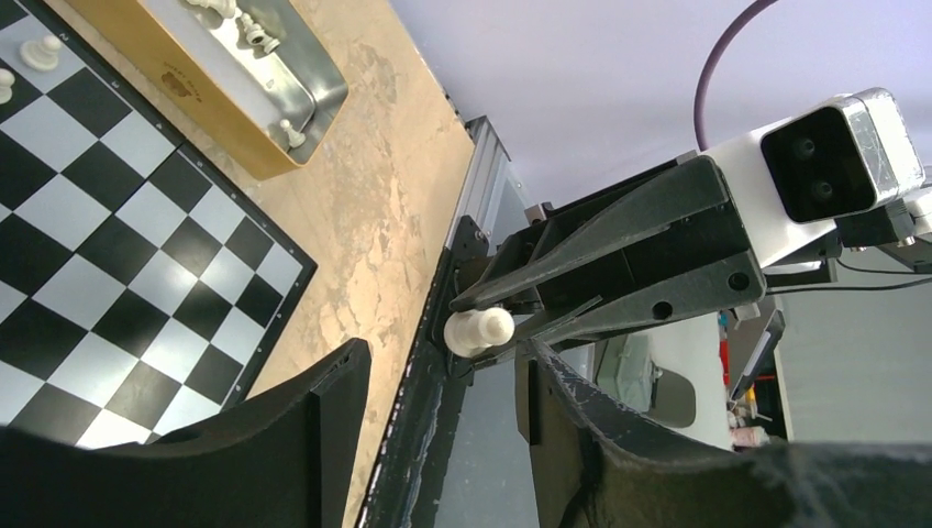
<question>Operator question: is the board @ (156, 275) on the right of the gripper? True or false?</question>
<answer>false</answer>
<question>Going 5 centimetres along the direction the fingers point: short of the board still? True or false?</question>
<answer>true</answer>
